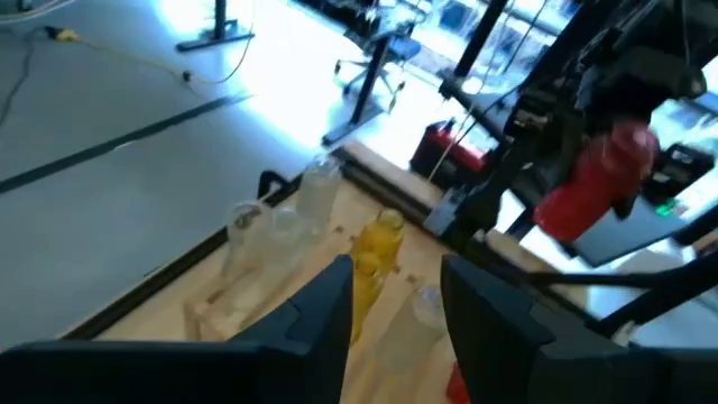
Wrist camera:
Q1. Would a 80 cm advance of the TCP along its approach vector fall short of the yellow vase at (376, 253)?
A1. No

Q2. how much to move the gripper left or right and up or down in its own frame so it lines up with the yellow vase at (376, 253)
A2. 0.7 cm to the right, then 16.0 cm down

